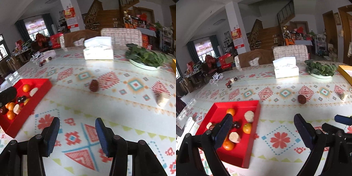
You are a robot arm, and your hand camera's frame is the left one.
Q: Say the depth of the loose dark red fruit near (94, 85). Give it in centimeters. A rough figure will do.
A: 23 centimeters
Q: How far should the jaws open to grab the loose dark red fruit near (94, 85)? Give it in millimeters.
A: 25 millimeters
